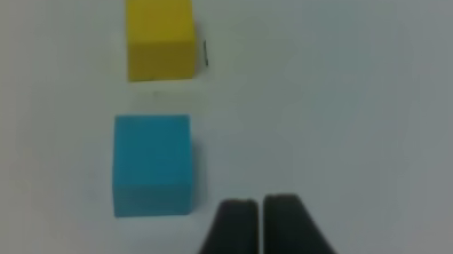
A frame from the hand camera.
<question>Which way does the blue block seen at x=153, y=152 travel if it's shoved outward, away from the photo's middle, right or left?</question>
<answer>Left.</answer>
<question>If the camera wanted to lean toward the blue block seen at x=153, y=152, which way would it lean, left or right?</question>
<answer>Left.</answer>
